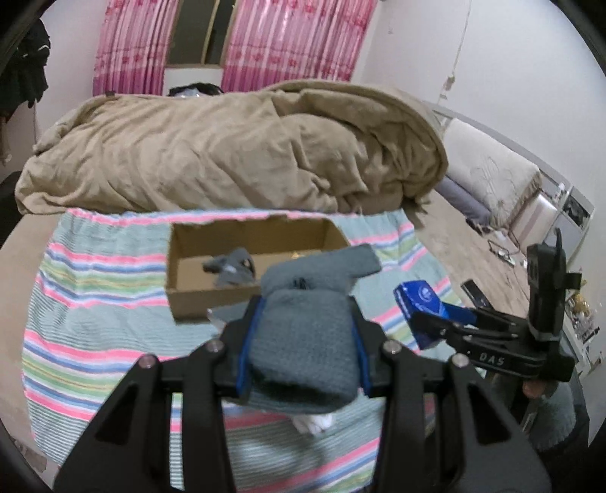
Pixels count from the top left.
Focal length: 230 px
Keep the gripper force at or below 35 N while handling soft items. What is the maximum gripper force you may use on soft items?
35 N

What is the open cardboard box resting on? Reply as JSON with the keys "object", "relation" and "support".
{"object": "open cardboard box", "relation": "on", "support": "striped blanket"}

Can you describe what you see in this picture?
A black gripper holds a grey cloth item over a bed with a colourful spread and an open cardboard box, while another gripper at the right is near a blue packet.

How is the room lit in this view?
Fairly bright, even indoor light

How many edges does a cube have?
A cube has 12 edges.

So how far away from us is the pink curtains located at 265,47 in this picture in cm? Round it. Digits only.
186

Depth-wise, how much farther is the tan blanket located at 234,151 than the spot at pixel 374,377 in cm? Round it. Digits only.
36

